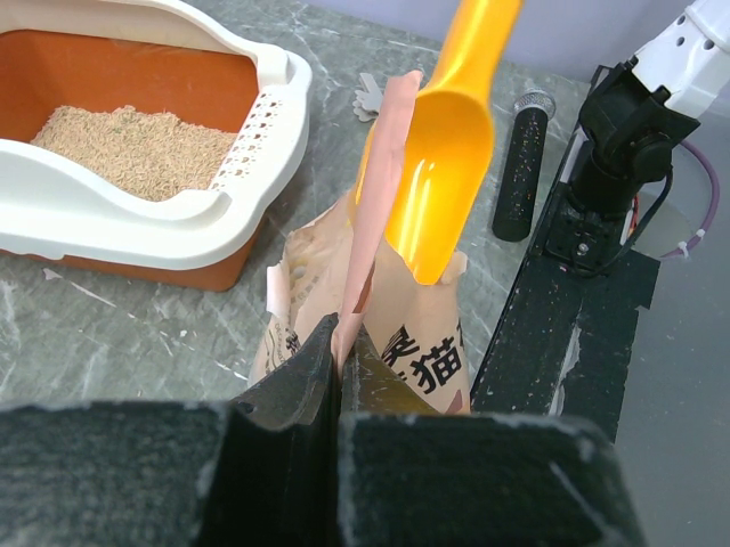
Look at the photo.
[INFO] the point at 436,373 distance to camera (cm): 22.3
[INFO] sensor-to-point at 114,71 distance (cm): 51.7
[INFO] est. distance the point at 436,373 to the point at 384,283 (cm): 7.1
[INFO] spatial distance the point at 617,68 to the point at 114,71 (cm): 53.6
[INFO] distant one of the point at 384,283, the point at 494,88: point at 494,88
